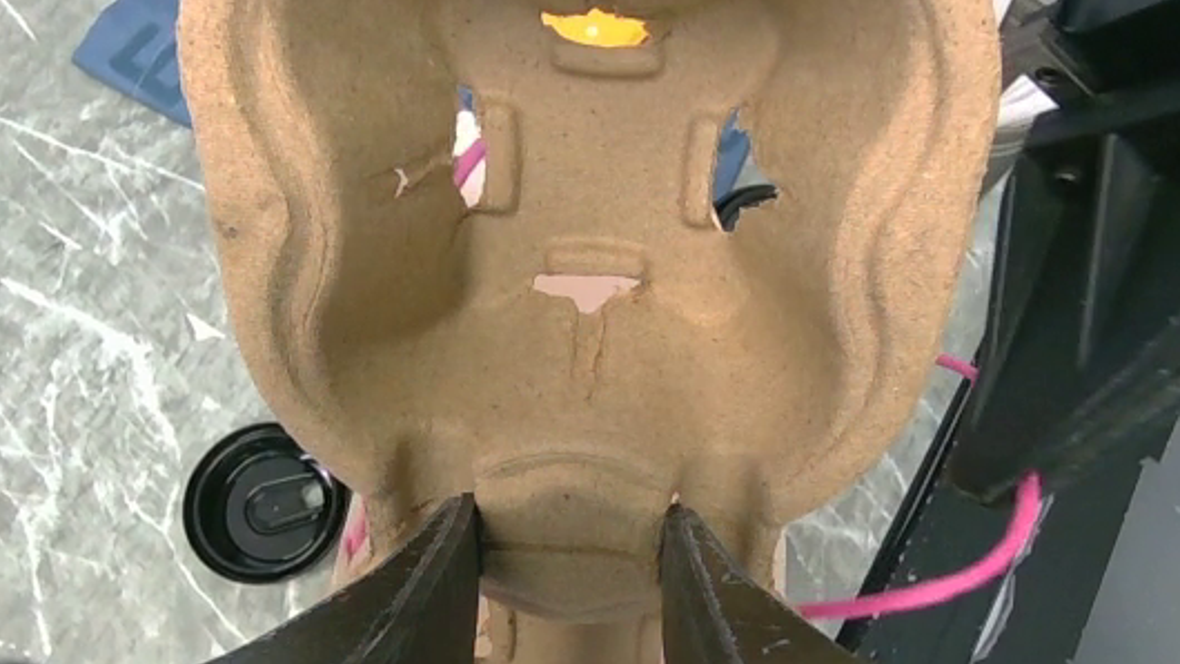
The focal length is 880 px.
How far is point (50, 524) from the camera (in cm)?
48.2
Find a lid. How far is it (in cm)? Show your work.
Position in the image: (266, 513)
Opposite edges: (202, 458), (315, 563)
Span in the image = √((315 − 202)² + (563 − 458)²) = 154 px
Real span ≈ 8.6 cm
Distance from the camera = focal length × real span ÷ span in the image = 880 × 8.6 ÷ 154 = 49.1 cm
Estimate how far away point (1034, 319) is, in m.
0.19
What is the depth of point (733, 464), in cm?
14.4
